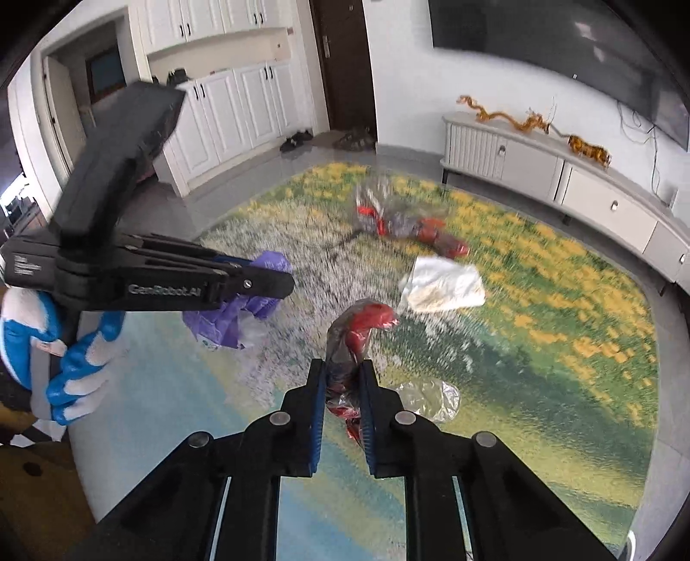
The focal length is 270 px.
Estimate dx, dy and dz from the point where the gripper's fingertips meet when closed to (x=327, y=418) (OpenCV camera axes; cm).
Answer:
(-0.9, 3.8, 2.7)

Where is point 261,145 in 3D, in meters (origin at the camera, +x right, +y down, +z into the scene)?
(-0.733, -1.446, 2.093)

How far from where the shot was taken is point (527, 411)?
0.13 m

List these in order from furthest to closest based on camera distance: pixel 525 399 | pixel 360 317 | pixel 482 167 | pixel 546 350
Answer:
pixel 482 167 > pixel 546 350 > pixel 525 399 > pixel 360 317

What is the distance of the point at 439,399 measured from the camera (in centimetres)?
15.2

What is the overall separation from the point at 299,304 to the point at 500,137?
1258 mm

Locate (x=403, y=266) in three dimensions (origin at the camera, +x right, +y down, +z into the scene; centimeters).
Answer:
(5.9, -3.2, 24.2)

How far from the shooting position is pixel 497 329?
18.2 centimetres

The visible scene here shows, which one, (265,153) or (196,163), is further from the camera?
(265,153)

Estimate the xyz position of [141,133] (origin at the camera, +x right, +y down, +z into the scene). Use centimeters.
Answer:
(-8.9, -7.4, 7.5)

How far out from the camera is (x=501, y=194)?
1.18 m

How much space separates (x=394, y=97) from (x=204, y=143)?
58.82 inches

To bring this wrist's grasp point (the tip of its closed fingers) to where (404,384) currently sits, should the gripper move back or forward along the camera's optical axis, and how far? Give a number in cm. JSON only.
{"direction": "forward", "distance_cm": 3.6}

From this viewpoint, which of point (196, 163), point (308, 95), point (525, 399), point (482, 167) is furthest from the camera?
point (308, 95)

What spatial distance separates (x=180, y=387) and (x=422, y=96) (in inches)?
69.28

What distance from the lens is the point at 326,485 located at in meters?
0.13

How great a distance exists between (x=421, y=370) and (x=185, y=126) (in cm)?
226.8

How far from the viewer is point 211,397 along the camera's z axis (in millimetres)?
173

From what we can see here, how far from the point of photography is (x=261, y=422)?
0.08 m

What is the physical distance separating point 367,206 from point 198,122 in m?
2.15

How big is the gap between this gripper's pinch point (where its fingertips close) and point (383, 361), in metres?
0.06

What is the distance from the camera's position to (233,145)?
1.89 metres

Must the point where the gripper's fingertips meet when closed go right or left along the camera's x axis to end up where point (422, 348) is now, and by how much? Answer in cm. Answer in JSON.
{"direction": "right", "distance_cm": 5.8}

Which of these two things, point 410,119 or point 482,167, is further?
point 410,119

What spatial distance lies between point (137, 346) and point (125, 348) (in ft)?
0.07

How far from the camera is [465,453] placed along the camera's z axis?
6.5 cm

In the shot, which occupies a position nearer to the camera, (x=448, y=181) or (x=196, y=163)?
(x=448, y=181)
